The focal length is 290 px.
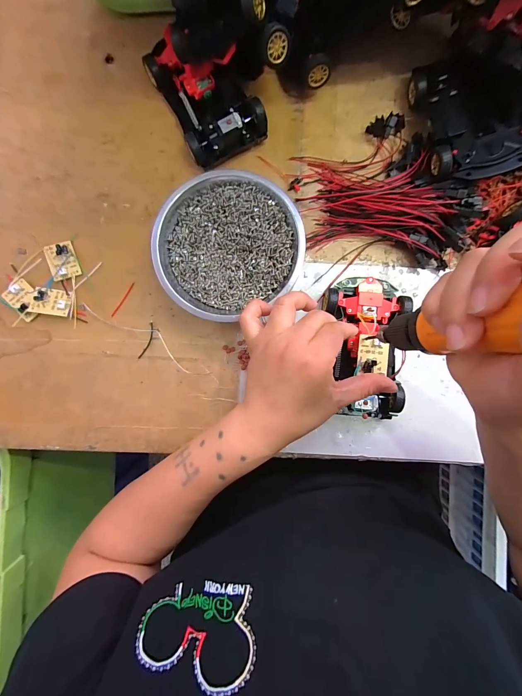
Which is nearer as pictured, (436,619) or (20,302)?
(436,619)

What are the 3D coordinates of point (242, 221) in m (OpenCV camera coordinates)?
(-0.018, -0.127, 0.293)

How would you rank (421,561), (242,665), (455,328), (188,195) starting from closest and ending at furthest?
(455,328) → (242,665) → (421,561) → (188,195)

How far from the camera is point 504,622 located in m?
0.190

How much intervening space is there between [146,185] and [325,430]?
337 millimetres

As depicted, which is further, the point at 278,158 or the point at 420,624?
the point at 278,158

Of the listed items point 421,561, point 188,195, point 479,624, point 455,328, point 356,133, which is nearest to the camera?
point 455,328

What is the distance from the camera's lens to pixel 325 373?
8.56 inches

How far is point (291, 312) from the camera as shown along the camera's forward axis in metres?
0.243

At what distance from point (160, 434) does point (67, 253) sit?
225 millimetres

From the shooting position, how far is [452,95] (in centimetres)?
29.3

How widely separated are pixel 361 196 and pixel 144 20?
31.2cm

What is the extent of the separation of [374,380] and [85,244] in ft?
1.097

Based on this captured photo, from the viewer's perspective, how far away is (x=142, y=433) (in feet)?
1.057

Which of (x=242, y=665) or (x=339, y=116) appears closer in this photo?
(x=242, y=665)

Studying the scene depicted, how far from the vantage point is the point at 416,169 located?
1.016 feet

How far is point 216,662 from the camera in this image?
0.165 m

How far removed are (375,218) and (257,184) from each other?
129 millimetres

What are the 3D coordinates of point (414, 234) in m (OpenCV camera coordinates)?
(0.162, -0.119, 0.307)

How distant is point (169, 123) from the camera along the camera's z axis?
327 millimetres

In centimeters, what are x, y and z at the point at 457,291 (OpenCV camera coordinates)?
(9.2, -2.6, 13.6)

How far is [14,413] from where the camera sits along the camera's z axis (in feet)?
1.062

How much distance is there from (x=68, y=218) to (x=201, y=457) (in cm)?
29.8
